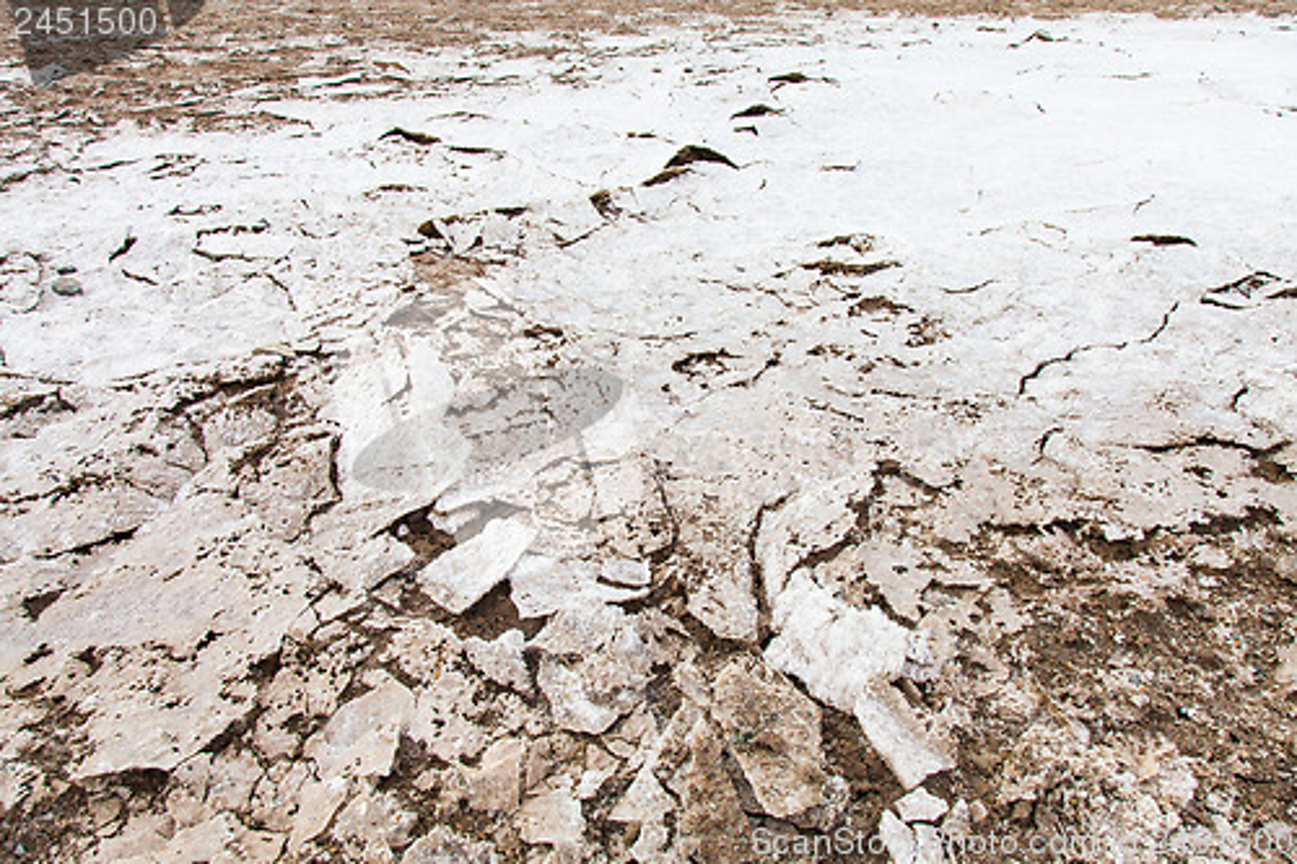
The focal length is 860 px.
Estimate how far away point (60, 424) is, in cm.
133.3
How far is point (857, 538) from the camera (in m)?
1.119
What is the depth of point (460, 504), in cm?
118.9
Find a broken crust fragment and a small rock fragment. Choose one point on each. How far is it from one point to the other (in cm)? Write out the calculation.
Broken crust fragment: pixel (857, 670), depth ≈ 95.9 cm
Small rock fragment: pixel (771, 735), depth ≈ 90.5 cm
Gap across the image ≈ 11.6 cm
Depth gap = 95.9 - 90.5 = 5.4 cm
Total distance = √(gap across the image² + depth gap²) = √(11.6² + 5.4²) = 12.8 cm
